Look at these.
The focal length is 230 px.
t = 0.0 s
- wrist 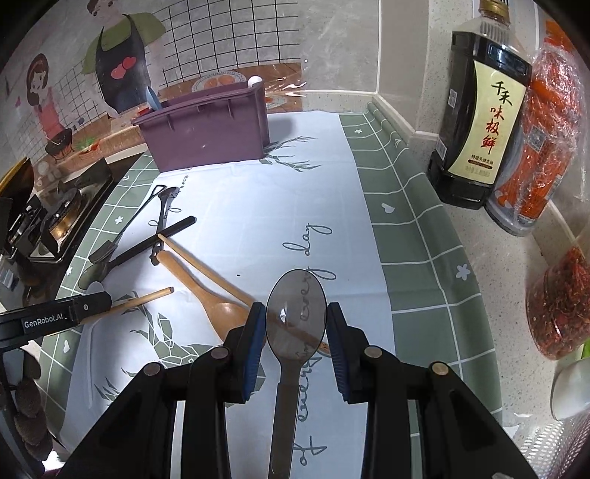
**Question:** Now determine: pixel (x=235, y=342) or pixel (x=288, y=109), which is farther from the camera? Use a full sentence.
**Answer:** Ranking pixel (x=235, y=342) and pixel (x=288, y=109) by depth, the farther comes out as pixel (x=288, y=109).

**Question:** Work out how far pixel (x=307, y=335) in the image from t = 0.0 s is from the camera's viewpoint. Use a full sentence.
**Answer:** Along the camera's viewing axis, pixel (x=307, y=335) in the image from t = 0.0 s is 10.6 centimeters out.

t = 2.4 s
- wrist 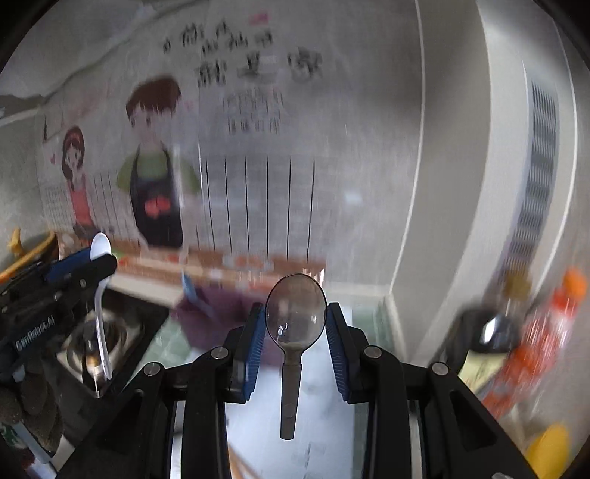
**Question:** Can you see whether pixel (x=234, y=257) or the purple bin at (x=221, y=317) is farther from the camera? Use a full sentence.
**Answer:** Given pixel (x=234, y=257) and the purple bin at (x=221, y=317), the farther one from the lens is pixel (x=234, y=257).

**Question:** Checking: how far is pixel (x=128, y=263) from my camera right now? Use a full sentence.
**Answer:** The distance from the camera to pixel (x=128, y=263) is 54.4 centimeters.

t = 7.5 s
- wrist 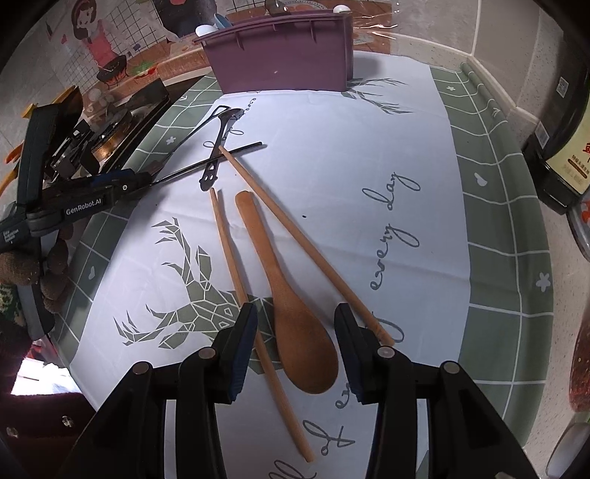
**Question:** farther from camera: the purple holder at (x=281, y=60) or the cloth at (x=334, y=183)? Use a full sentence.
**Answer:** Between the purple holder at (x=281, y=60) and the cloth at (x=334, y=183), the more distant from the lens is the purple holder.

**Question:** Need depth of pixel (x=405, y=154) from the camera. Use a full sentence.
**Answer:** The depth of pixel (x=405, y=154) is 17.4 centimeters.

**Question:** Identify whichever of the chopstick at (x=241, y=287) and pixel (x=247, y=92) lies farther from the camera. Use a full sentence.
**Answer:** Between the chopstick at (x=241, y=287) and pixel (x=247, y=92), the more distant from the lens is pixel (x=247, y=92).

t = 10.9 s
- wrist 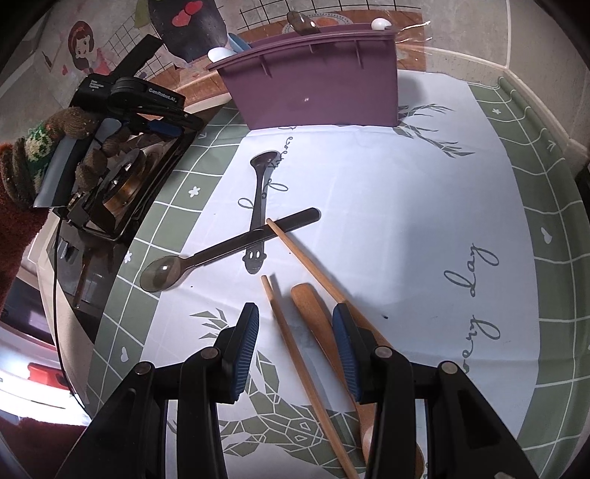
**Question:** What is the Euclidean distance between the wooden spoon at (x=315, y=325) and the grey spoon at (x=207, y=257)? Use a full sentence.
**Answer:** The grey spoon at (x=207, y=257) lies at a distance from the wooden spoon at (x=315, y=325) of about 10.6 centimeters.

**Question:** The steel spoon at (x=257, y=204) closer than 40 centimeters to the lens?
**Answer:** Yes

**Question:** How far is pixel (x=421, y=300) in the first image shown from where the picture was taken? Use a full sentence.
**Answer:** The z-distance from the camera to pixel (x=421, y=300) in the first image shown is 15.7 centimeters.

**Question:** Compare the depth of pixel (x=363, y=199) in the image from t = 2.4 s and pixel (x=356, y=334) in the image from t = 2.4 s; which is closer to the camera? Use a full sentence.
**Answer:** Pixel (x=363, y=199) in the image from t = 2.4 s and pixel (x=356, y=334) in the image from t = 2.4 s differ in depth, and the closer of them is pixel (x=356, y=334) in the image from t = 2.4 s.

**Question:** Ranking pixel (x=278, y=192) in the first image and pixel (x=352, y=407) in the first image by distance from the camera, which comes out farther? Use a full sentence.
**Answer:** Checking pixel (x=278, y=192) in the first image against pixel (x=352, y=407) in the first image, the farther from the camera turns out to be pixel (x=278, y=192) in the first image.

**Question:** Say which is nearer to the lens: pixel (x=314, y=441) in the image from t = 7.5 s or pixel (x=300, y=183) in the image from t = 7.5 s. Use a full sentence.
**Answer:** Between pixel (x=314, y=441) in the image from t = 7.5 s and pixel (x=300, y=183) in the image from t = 7.5 s, the one more in the foreground is pixel (x=314, y=441) in the image from t = 7.5 s.

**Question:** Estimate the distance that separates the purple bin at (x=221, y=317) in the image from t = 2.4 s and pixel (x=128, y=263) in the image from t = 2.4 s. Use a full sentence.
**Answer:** In the real scene, the purple bin at (x=221, y=317) in the image from t = 2.4 s and pixel (x=128, y=263) in the image from t = 2.4 s are separated by 42.2 centimeters, point to point.

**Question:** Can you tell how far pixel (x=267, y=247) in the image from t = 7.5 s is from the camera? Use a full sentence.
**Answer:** Seen from the camera, pixel (x=267, y=247) in the image from t = 7.5 s lies at a depth of 14.9 centimeters.

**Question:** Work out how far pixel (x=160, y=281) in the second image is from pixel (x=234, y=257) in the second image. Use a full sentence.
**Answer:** Pixel (x=160, y=281) in the second image and pixel (x=234, y=257) in the second image sit about 25.3 centimeters from each other.

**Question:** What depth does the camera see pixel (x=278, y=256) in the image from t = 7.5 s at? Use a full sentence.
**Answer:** The distance between the lens and pixel (x=278, y=256) in the image from t = 7.5 s is 14.9 centimeters.

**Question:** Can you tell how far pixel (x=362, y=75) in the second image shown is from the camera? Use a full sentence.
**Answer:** Measured from the camera, pixel (x=362, y=75) in the second image shown is 29.8 centimeters away.

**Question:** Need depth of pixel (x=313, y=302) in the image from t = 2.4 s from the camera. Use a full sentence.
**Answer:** The distance between the lens and pixel (x=313, y=302) in the image from t = 2.4 s is 11.8 centimeters.

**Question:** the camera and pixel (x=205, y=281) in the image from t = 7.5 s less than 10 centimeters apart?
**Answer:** No

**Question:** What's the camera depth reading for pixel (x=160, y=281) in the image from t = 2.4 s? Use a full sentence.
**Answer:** Relative to the camera, pixel (x=160, y=281) in the image from t = 2.4 s sits at a depth of 54.1 centimeters.

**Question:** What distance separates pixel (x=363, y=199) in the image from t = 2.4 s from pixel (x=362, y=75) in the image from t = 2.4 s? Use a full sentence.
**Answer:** As the crow flies, pixel (x=363, y=199) in the image from t = 2.4 s to pixel (x=362, y=75) in the image from t = 2.4 s is 22.3 centimeters.

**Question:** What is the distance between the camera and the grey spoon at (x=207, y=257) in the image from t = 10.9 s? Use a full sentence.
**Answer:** From the lens, the grey spoon at (x=207, y=257) in the image from t = 10.9 s is about 18.0 centimeters away.

